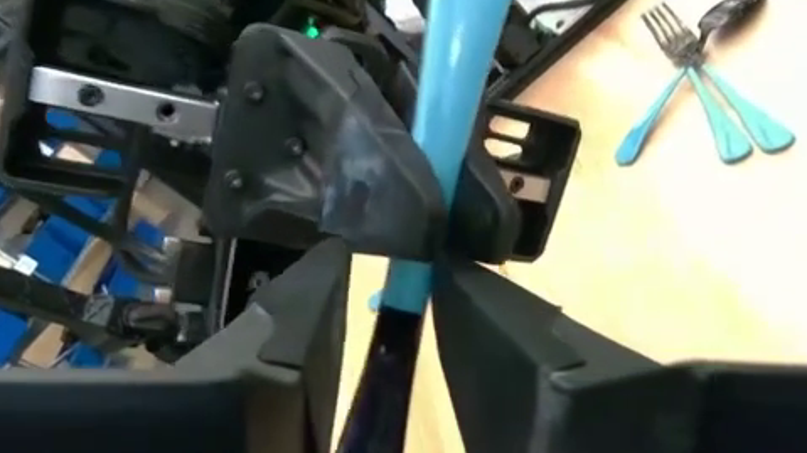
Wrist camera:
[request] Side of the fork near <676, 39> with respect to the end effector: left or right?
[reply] That's right.
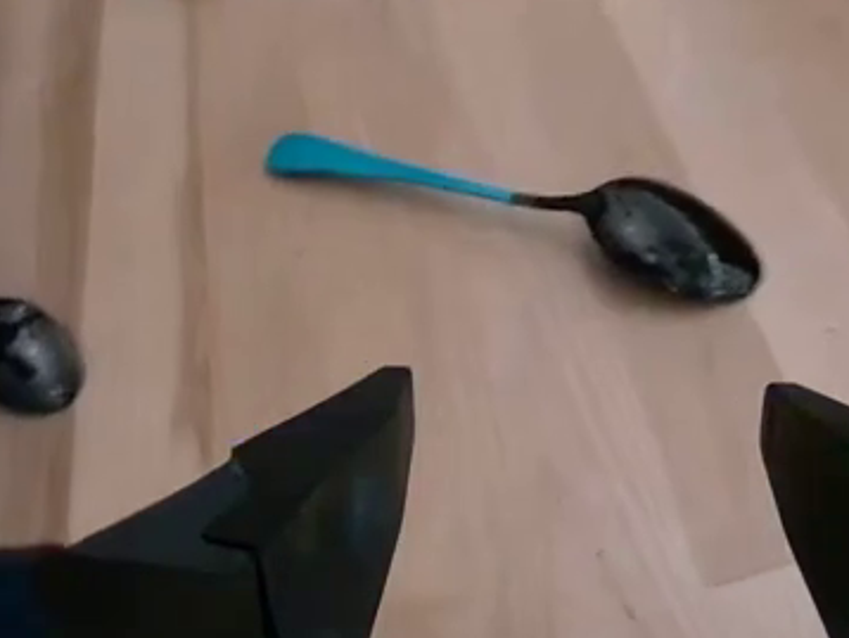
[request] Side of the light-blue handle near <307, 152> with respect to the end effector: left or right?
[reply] That's left.
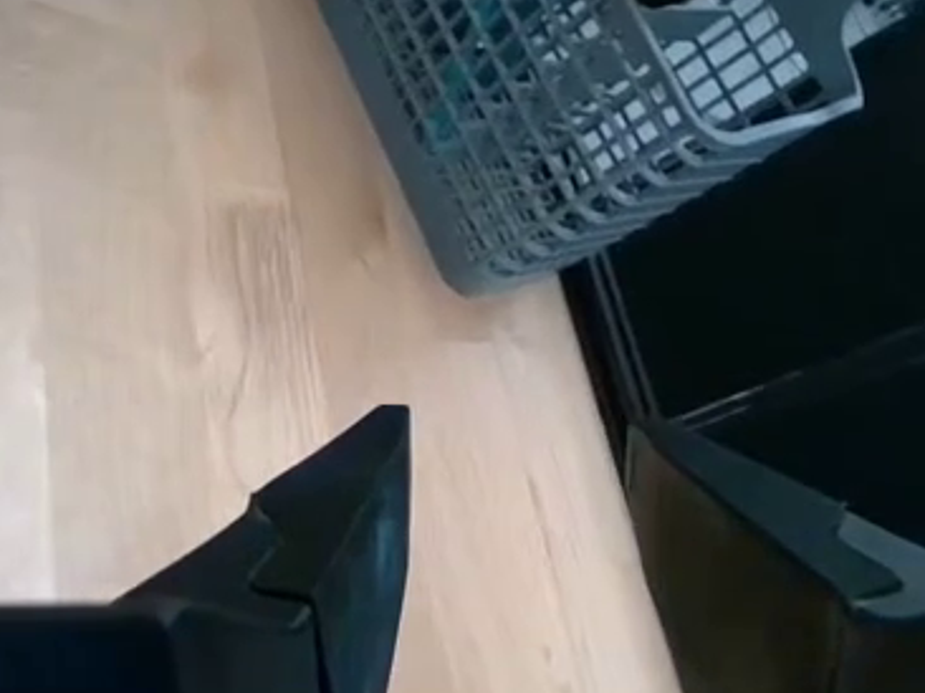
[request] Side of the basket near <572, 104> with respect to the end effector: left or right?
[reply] That's right.
